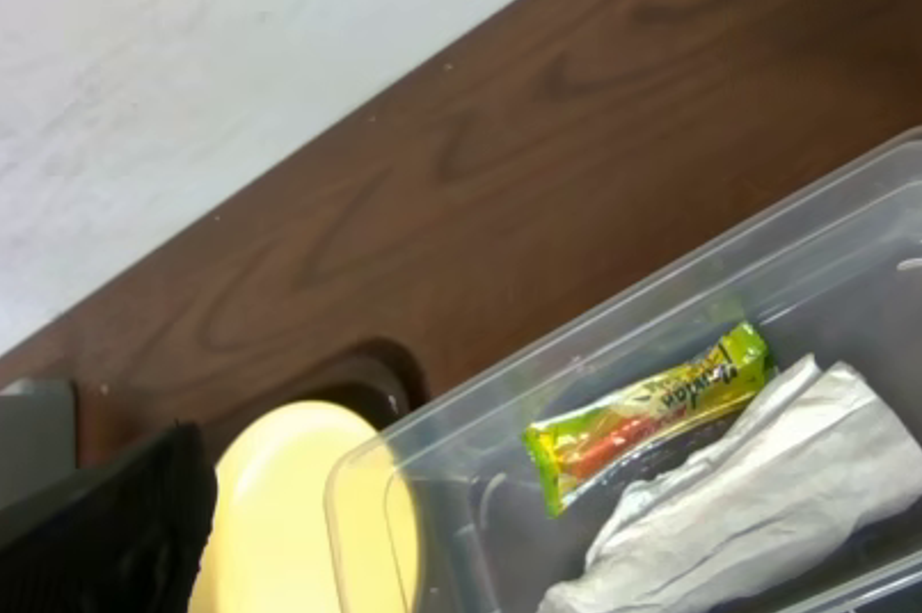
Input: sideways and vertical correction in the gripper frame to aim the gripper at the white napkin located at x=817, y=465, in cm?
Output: 10.6cm to the right; 16.0cm down.
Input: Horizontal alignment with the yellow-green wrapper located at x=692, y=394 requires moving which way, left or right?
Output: Right.
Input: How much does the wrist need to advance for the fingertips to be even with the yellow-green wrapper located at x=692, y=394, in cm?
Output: Approx. 21.6cm.
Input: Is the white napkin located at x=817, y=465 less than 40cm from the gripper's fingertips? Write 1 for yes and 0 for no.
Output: 1
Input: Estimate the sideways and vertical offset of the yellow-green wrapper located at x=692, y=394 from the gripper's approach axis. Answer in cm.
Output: 5.7cm to the right; 15.2cm down.
